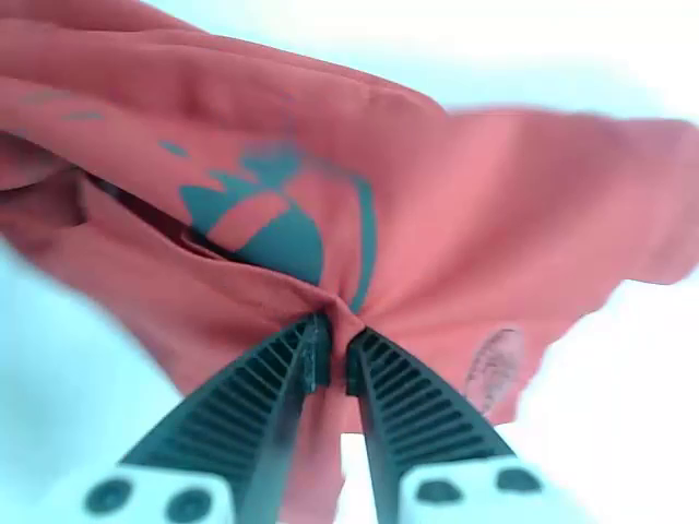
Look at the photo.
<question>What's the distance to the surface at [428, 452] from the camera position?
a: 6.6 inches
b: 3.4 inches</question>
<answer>b</answer>
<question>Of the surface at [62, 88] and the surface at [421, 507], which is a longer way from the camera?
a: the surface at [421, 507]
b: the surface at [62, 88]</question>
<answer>b</answer>
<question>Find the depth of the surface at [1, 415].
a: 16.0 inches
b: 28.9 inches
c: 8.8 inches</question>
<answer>c</answer>
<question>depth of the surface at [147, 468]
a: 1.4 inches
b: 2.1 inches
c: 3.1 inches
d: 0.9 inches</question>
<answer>c</answer>
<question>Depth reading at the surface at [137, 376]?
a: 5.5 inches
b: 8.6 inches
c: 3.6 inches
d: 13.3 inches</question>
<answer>b</answer>
